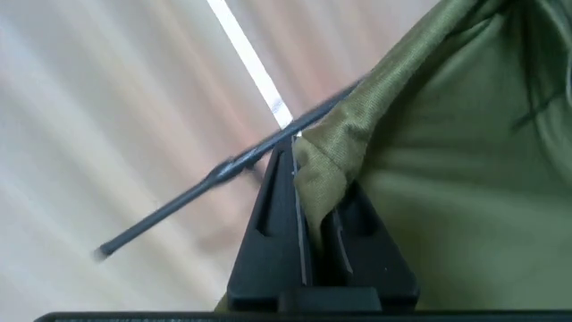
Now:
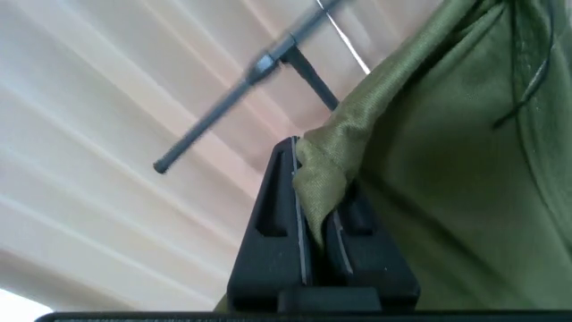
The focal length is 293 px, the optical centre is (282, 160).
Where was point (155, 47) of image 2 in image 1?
[125, 127]
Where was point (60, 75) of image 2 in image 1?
[16, 136]
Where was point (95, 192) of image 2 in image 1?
[13, 259]
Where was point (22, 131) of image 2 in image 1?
out of view
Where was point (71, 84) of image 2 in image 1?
[26, 146]
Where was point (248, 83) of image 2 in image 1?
[209, 185]
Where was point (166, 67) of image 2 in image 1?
[132, 146]
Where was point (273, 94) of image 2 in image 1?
[231, 184]
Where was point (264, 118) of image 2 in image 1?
[218, 203]
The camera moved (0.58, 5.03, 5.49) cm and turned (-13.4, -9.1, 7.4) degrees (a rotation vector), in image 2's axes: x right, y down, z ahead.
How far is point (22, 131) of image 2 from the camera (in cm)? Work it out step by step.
Match in image 1: out of view, so can't triangulate
Depth ≈ 73.3 cm
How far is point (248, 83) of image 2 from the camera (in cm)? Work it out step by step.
Match in image 1: (209, 185)
Lens distortion: small
Corrected for the turn = (209, 185) rotated by (13.4, 9.1, -7.4) degrees = (256, 122)
Disparity in y = 122 − 83 = 39 px
Pixels from centre = 122 − 160 = -38 px
Depth = (focal length × move down − pixels from centre × move ahead) ÷ disparity = (293 × 5.03 − (-38) × 5.49) ÷ 39 = (1473.79 − (-208.62)) ÷ 39 = 1682.41 ÷ 39 = 43.1 cm
